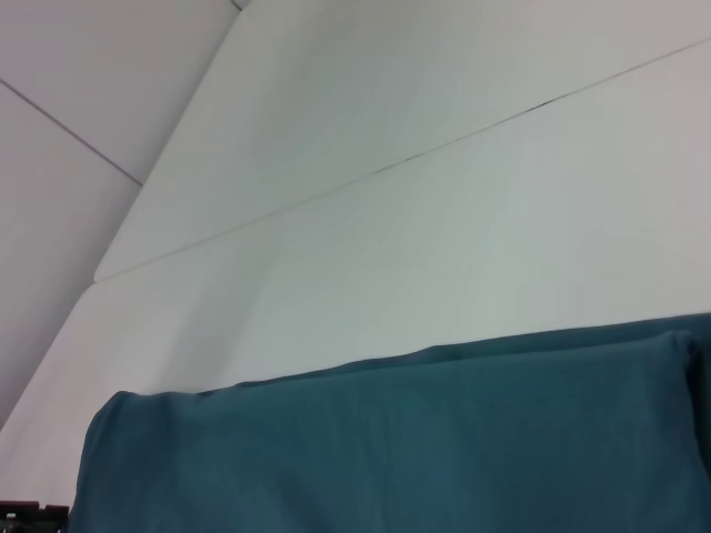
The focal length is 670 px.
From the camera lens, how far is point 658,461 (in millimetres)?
245

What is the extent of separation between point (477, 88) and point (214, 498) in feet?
1.150

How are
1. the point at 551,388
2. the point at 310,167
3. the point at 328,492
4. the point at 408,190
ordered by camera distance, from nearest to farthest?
the point at 551,388 → the point at 328,492 → the point at 408,190 → the point at 310,167

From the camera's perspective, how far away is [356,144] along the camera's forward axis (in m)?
0.610

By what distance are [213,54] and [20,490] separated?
0.769 metres

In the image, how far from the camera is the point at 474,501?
0.291 metres

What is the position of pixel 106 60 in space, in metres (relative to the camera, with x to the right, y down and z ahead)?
(-0.388, -0.317, 1.030)

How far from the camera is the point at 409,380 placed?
14.10 inches

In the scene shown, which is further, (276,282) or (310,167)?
(310,167)

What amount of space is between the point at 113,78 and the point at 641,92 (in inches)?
33.94

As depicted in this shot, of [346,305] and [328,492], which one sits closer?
[328,492]

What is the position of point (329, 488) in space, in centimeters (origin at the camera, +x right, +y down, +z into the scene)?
(-1.8, 11.7, 36.0)

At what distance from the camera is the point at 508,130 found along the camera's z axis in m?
0.462

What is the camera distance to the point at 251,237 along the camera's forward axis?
65.2 centimetres

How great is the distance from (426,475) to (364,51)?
20.51 inches

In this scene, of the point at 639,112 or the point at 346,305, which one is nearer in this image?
the point at 639,112

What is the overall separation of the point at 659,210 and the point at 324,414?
0.211 metres

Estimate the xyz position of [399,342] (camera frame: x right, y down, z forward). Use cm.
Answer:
(2.3, 4.5, 41.4)

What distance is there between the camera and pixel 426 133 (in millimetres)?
536

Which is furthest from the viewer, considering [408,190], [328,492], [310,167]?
[310,167]

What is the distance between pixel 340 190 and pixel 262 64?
44.7 centimetres

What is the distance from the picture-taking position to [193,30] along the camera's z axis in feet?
3.748

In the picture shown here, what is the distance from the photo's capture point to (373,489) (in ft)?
1.107
